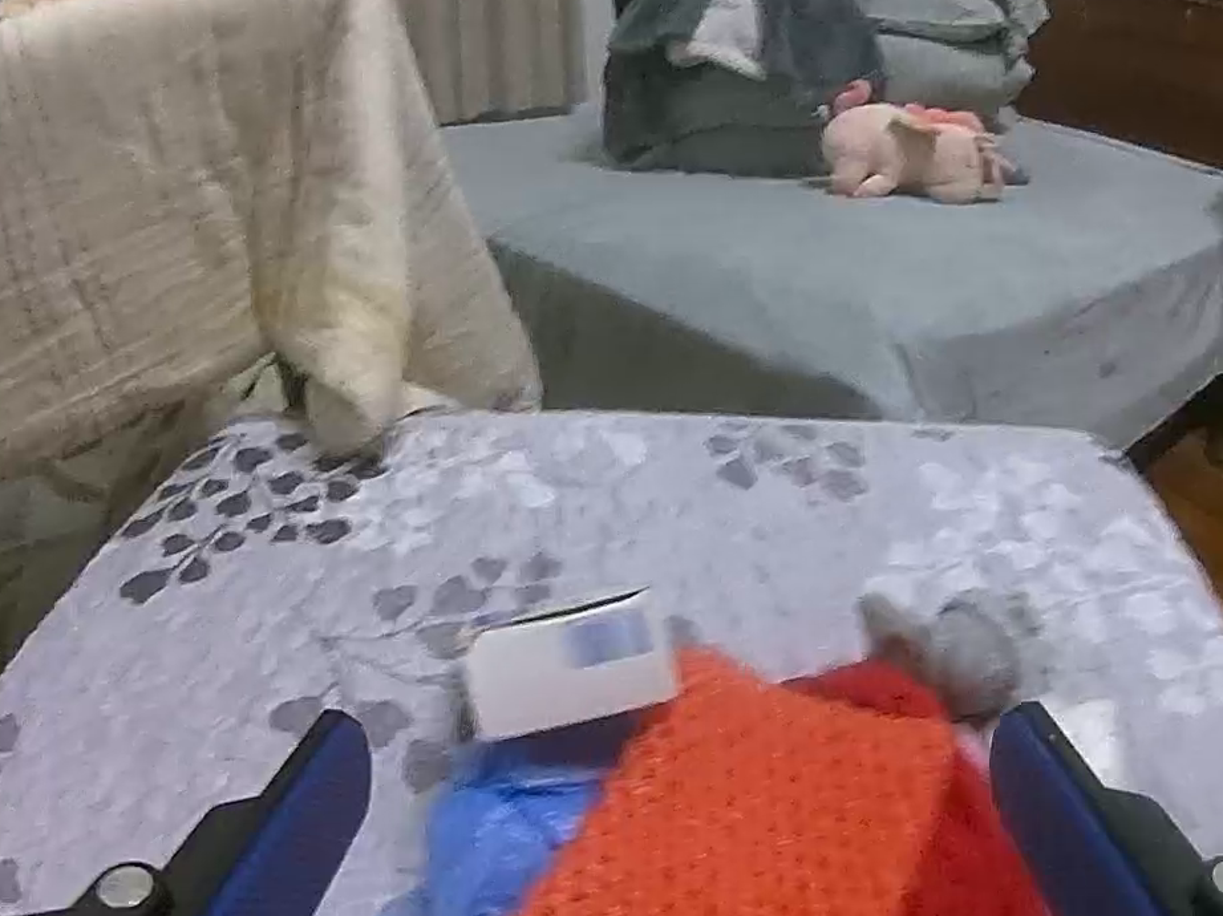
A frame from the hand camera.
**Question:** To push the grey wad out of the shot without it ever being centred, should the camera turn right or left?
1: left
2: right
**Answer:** 1: left

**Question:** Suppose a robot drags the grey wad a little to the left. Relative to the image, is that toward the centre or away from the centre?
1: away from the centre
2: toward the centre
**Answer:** 2: toward the centre

